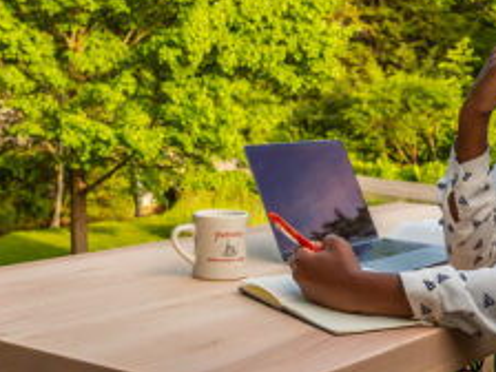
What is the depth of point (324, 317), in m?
1.006
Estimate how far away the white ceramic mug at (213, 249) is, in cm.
123.7
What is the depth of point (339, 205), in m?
1.495
